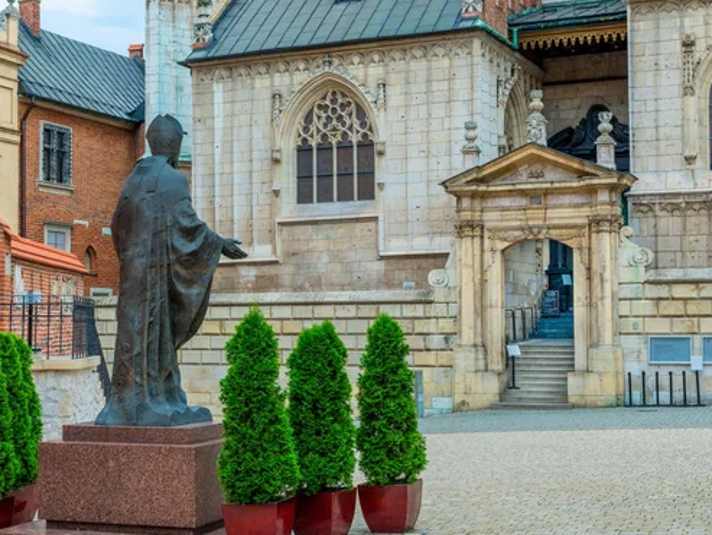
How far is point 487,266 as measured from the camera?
1124 inches

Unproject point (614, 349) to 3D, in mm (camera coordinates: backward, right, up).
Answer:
(-27258, 5250, -1657)

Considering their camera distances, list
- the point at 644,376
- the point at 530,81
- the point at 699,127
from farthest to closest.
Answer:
the point at 530,81, the point at 699,127, the point at 644,376

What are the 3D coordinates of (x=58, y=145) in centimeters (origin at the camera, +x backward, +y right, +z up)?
(-4404, -971, 398)

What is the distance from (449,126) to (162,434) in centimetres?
2484

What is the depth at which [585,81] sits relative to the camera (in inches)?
1508

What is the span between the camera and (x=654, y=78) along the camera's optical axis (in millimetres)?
32910

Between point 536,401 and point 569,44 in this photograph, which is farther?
point 569,44

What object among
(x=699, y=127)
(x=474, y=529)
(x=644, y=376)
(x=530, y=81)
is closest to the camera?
(x=474, y=529)

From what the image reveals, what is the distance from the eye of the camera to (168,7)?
1683 inches

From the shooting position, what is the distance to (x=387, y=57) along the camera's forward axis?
35.7 m

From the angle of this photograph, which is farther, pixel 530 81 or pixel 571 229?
pixel 530 81

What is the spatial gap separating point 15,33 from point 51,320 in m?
22.8

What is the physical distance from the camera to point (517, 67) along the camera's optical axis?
37168 millimetres

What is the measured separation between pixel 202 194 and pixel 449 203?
7.52m

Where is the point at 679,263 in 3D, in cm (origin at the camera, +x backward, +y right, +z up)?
(-3234, 780, 9)

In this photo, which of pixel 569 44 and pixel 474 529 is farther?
pixel 569 44

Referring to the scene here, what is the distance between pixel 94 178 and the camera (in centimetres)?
4569

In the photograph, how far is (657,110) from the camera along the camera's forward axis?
32845mm

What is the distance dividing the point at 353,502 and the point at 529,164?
1751 cm

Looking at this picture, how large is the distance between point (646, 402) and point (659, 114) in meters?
8.83

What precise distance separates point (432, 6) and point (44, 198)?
48.5 feet

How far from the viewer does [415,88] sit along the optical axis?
116ft
